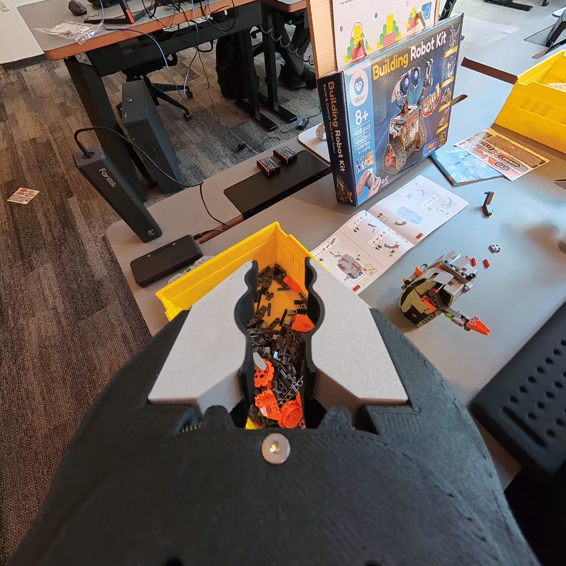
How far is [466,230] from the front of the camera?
48.4 centimetres

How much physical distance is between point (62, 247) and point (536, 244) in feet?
6.821

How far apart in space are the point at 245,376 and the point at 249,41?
2.256m

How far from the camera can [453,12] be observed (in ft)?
9.616

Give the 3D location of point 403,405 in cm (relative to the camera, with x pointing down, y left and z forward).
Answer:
(3.2, -3.1, 6.2)

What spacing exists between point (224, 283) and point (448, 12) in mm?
3861

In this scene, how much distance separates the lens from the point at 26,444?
95.4 centimetres

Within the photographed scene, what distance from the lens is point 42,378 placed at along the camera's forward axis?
1074 millimetres

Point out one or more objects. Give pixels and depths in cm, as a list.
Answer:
- black perforated mat (533, 395): 32.1 cm
- open instruction booklet (389, 233): 46.6 cm
- black power bank (165, 260): 45.7 cm
- yellow bin (214, 275): 37.5 cm
- blue kit box (395, 107): 44.1 cm

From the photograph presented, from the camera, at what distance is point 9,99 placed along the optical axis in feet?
7.896

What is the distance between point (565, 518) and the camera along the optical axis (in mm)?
258

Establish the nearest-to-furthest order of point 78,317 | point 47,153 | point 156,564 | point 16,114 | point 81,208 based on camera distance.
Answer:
point 156,564 → point 78,317 → point 81,208 → point 47,153 → point 16,114

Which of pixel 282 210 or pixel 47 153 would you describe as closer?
pixel 282 210

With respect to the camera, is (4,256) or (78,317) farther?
(4,256)

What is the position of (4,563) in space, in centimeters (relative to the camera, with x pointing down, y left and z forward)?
(93.6, 93.0, 79.4)

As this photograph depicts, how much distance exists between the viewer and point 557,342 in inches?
13.89

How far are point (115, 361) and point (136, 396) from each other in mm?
1305

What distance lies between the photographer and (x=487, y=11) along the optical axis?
2892 mm
